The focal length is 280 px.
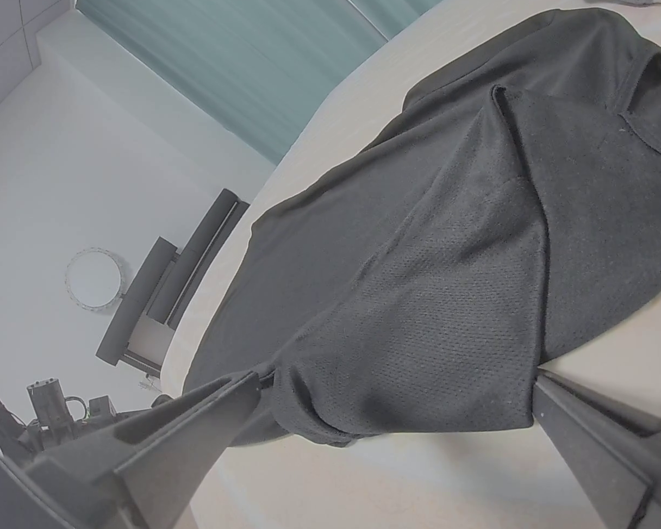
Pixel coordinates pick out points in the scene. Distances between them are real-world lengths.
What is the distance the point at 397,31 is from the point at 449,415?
5.352 feet

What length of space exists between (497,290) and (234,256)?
63.9 centimetres

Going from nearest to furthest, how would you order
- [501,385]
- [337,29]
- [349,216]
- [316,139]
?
1. [501,385]
2. [349,216]
3. [316,139]
4. [337,29]

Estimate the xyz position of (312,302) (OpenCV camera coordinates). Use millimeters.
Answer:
(-16, 31, 239)

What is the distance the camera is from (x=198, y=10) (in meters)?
1.37

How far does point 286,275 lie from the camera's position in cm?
31.7

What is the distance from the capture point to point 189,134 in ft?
7.19

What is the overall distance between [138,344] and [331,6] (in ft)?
8.76

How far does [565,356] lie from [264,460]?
201mm

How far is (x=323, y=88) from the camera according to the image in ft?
5.43

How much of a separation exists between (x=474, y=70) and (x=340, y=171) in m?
0.19

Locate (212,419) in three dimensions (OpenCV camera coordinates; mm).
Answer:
(-35, 44, 75)

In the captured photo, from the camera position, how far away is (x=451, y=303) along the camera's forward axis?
12.0cm

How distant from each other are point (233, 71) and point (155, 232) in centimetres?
139.2

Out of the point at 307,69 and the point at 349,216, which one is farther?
the point at 307,69

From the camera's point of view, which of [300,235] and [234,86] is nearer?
[300,235]

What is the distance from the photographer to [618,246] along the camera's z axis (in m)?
0.07

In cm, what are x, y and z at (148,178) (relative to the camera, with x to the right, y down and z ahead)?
(-152.5, -66.1, 210.1)

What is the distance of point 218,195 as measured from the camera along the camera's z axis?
2.37m

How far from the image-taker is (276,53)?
1.54 meters

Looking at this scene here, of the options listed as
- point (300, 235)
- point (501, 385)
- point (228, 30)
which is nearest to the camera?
point (501, 385)

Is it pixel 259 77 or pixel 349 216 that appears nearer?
pixel 349 216

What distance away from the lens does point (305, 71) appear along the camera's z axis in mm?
1584
